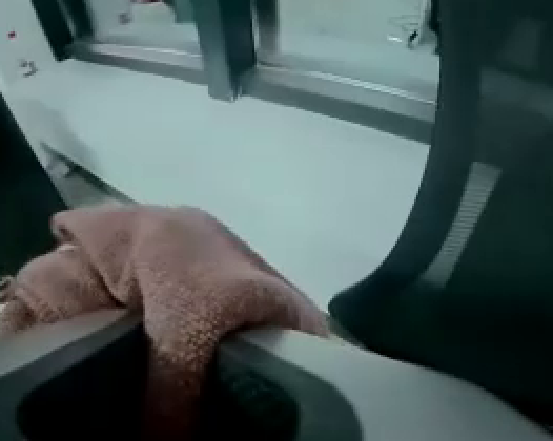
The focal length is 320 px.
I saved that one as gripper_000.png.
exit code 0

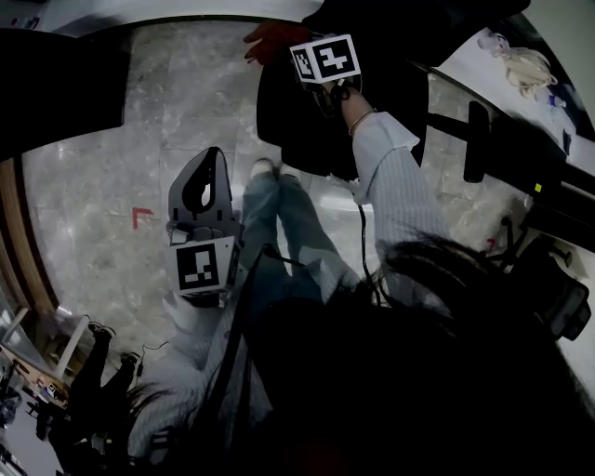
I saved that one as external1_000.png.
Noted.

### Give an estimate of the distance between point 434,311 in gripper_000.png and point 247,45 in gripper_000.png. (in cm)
69.3

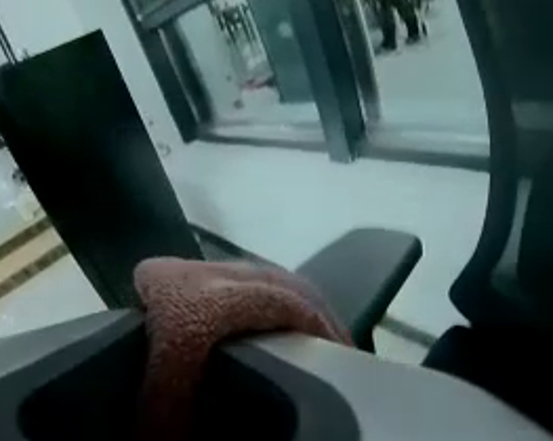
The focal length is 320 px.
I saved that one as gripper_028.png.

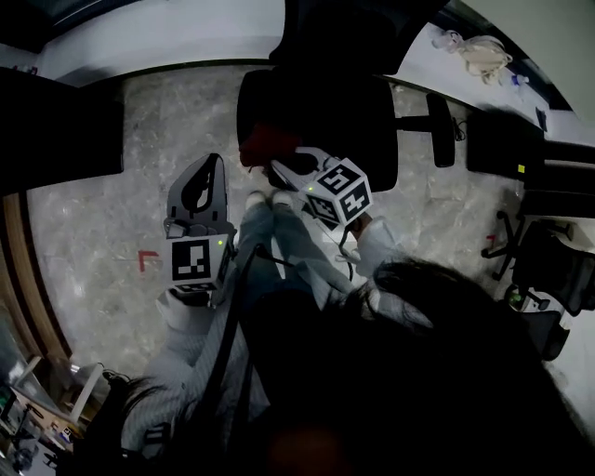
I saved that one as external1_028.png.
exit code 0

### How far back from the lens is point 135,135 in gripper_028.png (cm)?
90.4

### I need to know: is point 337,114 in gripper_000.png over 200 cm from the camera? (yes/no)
no

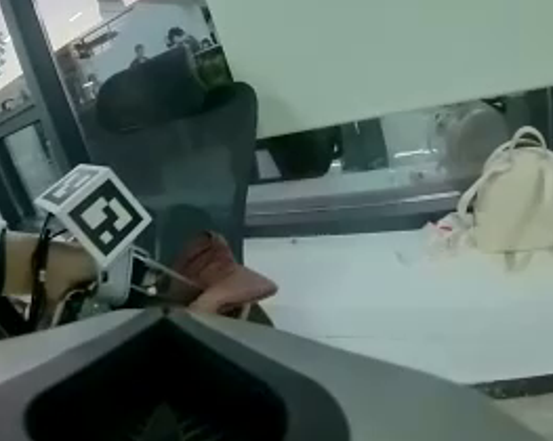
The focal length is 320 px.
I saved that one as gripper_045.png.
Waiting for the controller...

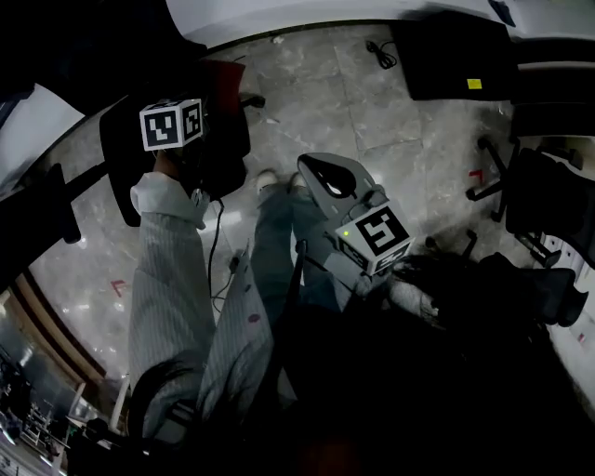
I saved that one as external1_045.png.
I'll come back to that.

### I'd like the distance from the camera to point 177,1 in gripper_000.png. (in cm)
74.1

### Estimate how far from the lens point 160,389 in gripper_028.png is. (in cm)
9.1

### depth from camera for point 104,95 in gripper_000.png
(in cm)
84.8

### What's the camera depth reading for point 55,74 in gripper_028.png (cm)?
66.7

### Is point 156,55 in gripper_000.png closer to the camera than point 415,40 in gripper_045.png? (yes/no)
no

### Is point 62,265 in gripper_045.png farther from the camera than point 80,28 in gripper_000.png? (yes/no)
no

